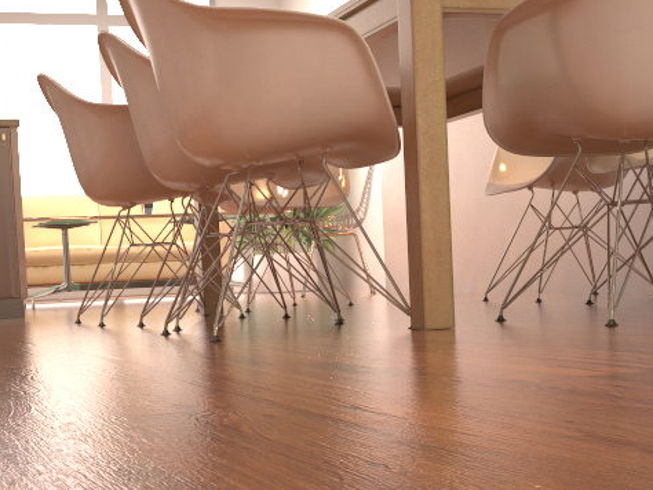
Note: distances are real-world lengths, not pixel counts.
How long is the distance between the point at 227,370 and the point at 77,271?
721cm

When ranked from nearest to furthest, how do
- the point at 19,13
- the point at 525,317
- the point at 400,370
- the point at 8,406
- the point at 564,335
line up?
1. the point at 8,406
2. the point at 400,370
3. the point at 564,335
4. the point at 525,317
5. the point at 19,13

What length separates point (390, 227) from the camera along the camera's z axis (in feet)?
23.9

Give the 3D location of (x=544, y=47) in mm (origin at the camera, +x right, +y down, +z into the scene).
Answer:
(486, -436, 2764)

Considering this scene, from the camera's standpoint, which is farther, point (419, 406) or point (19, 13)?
point (19, 13)

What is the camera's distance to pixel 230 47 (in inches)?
107

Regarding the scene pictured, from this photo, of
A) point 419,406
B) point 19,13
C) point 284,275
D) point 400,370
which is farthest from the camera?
point 19,13

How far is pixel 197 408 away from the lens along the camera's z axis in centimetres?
130

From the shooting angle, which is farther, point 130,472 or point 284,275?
point 284,275

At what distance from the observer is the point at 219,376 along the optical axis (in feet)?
5.61

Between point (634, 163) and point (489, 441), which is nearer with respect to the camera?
point (489, 441)

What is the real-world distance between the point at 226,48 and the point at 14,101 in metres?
8.23

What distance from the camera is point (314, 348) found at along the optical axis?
2.24 meters

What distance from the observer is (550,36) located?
2739 millimetres

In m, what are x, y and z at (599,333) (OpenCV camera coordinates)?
(0.52, 0.17, 2.30)

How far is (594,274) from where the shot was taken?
16.1 feet

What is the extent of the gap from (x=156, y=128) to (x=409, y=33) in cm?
100

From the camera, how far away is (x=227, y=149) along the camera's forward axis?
2.81 metres

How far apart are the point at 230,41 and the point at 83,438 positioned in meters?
1.75

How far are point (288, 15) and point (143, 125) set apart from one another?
952 millimetres

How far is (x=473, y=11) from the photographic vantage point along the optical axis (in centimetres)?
280

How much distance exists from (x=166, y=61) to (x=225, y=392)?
1526mm

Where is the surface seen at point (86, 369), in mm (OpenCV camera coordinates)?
(-393, 204, 1974)
